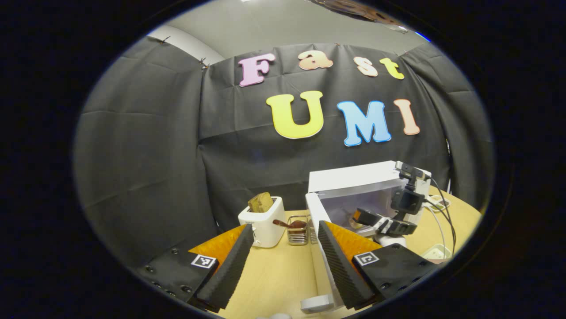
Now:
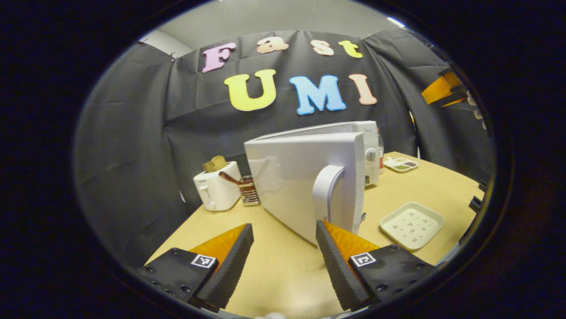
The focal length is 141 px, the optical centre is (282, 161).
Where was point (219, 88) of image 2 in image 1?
[260, 108]
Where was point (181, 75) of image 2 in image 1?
[216, 86]
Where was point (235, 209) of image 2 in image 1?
[280, 247]
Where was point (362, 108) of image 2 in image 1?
[406, 139]
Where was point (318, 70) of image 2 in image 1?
[364, 94]
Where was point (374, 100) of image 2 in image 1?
[417, 129]
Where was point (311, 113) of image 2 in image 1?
[358, 145]
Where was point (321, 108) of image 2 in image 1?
[368, 139]
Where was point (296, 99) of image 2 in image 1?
[344, 128]
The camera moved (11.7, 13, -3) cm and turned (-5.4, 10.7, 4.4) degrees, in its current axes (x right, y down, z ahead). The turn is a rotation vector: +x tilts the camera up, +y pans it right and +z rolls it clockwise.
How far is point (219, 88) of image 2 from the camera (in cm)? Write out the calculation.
Match in image 1: (260, 108)
Lens distortion: too large to triangulate
Depth by eye ≈ 77.2 cm
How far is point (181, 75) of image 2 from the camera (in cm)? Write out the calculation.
Match in image 1: (216, 86)
Lens distortion: too large to triangulate
Depth by eye ≈ 69.3 cm
